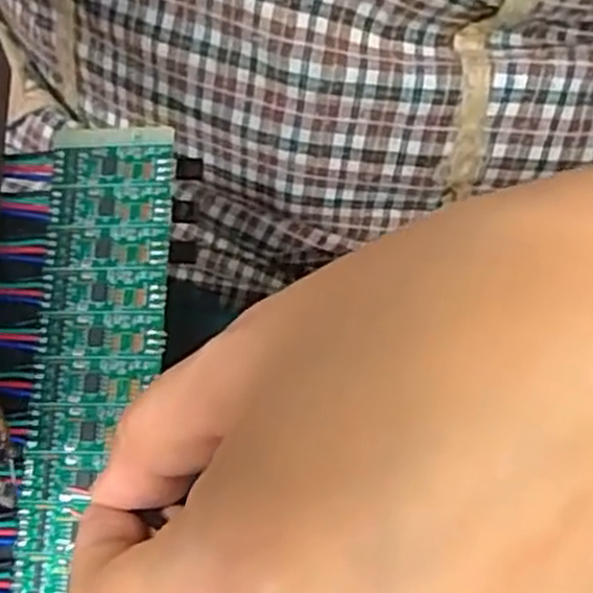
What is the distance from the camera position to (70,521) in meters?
0.178

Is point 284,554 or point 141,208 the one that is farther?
point 141,208

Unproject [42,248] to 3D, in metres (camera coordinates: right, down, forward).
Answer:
(-0.066, -0.012, 0.205)

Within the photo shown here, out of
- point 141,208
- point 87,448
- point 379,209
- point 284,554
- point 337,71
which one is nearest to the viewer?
point 284,554

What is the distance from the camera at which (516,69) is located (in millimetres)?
261

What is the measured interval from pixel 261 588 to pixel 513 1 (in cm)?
20.3

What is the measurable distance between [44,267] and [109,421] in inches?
1.78

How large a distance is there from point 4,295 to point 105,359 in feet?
0.105

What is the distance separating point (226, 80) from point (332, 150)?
0.042m

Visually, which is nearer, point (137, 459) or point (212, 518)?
point (212, 518)

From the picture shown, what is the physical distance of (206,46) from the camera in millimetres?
268

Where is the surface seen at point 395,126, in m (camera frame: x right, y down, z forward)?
(0.031, -0.054, 0.268)

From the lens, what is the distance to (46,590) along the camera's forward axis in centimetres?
17.2

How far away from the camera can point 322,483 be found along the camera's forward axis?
0.102 meters

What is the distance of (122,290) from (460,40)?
0.140 m

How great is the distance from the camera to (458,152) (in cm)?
27.0

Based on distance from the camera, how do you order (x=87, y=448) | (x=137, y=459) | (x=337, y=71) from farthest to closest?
1. (x=337, y=71)
2. (x=87, y=448)
3. (x=137, y=459)

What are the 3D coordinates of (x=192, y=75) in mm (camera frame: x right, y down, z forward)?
(-35, -73, 273)

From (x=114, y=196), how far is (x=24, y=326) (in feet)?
0.137

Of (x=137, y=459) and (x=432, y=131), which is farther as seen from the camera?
(x=432, y=131)

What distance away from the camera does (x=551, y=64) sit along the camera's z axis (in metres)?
0.261

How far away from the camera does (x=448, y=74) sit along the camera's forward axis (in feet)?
0.852

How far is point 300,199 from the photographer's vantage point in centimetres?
29.0
